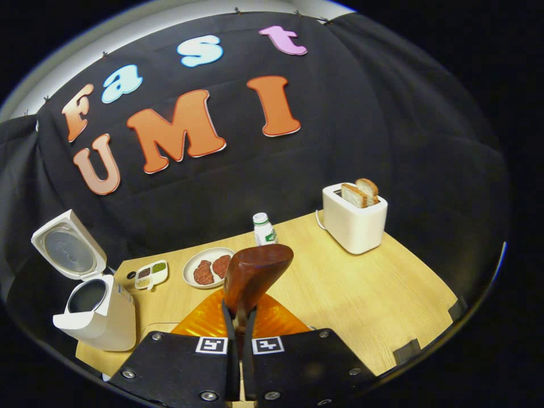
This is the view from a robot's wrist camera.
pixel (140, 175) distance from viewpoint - 63.1 centimetres
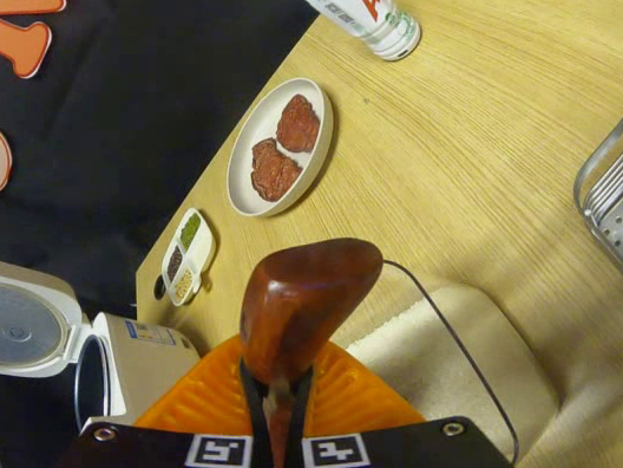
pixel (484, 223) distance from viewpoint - 27.8 centimetres
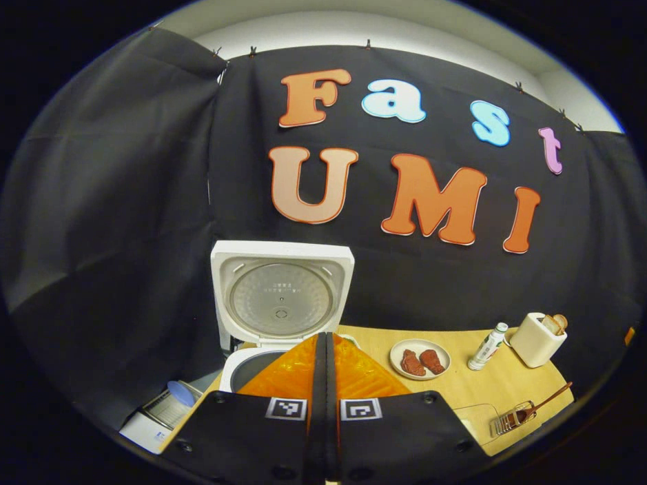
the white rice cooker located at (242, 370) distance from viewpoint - 33.9 centimetres
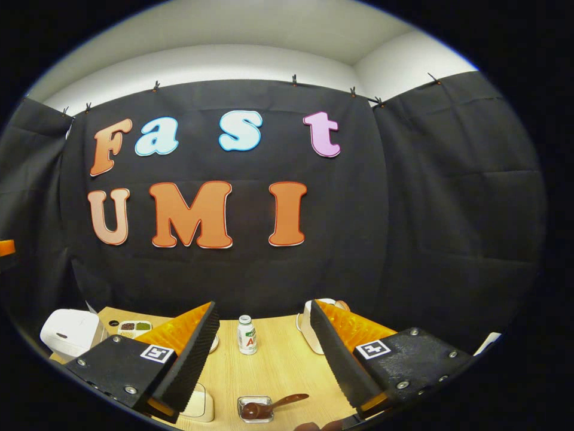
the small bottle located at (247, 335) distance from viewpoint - 47.2 centimetres
